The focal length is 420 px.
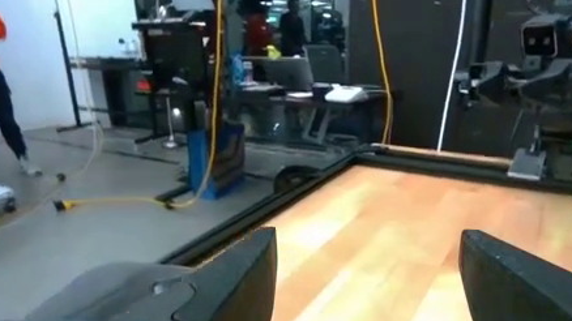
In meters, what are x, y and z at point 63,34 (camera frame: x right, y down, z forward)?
(-2.108, -1.195, 4.238)

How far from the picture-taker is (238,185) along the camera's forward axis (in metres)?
3.191

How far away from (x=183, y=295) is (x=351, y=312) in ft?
1.141

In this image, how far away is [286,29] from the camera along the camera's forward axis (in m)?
3.808

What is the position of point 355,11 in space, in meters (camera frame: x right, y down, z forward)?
(0.495, -1.046, 2.970)

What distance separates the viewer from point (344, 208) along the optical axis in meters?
0.627

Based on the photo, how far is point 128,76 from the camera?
14.778 feet

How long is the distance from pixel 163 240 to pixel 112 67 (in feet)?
7.526

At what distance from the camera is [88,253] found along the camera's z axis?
2.293m

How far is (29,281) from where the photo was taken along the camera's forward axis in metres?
2.066

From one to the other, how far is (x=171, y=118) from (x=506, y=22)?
114.95 inches

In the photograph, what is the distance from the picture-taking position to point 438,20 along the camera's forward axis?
2.459m

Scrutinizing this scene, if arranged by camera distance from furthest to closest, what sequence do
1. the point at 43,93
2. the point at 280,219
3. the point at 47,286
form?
the point at 43,93 → the point at 47,286 → the point at 280,219

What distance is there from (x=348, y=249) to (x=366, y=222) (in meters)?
0.083

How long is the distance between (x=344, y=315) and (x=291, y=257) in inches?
4.76

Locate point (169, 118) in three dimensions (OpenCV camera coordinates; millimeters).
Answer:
(-1070, -388, 4030)

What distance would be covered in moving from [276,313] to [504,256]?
1.110ft

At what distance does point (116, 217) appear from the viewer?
9.024ft

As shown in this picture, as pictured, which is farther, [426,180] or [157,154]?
[157,154]

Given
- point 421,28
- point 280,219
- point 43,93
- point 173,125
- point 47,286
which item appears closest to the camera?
point 280,219

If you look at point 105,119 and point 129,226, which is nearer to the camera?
point 129,226

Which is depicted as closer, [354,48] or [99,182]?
[354,48]

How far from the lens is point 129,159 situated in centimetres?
394.8
